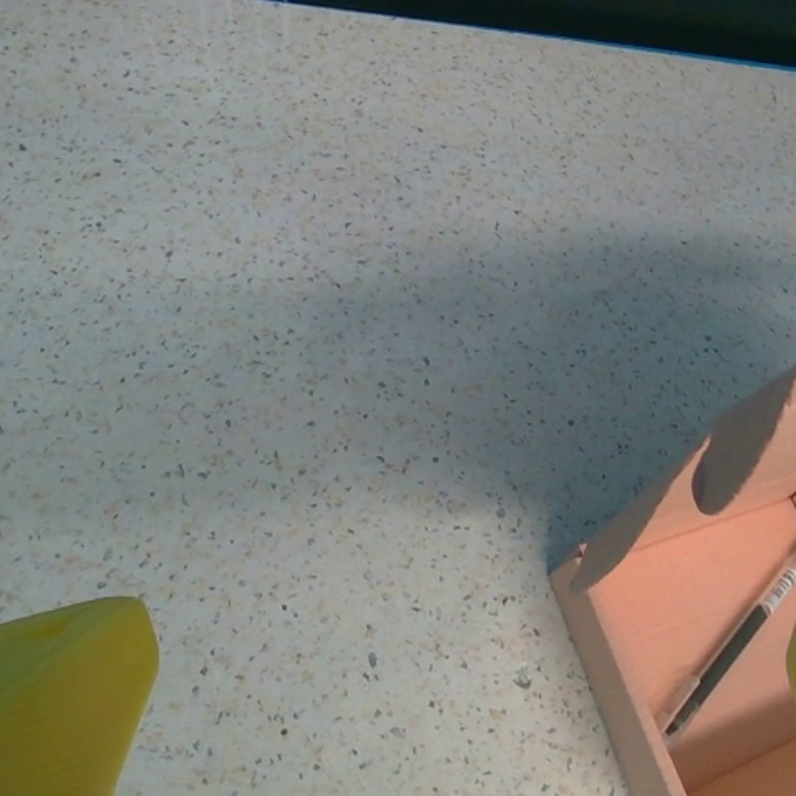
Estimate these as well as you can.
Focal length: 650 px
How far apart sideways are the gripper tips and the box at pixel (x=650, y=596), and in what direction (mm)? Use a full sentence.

The lateral move that lines the hand up with the box is 84 mm right.

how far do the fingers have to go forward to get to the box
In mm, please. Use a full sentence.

Measured along the approach axis, the fingertips are short of the box by 158 mm.

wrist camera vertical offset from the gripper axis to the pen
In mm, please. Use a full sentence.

In the end effector frame, the vertical misalignment between the approach axis and the pen is 168 mm down.

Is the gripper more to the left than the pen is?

yes

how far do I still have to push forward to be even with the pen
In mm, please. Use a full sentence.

The fingertips would draw even with the pen after a forward move of 129 mm.

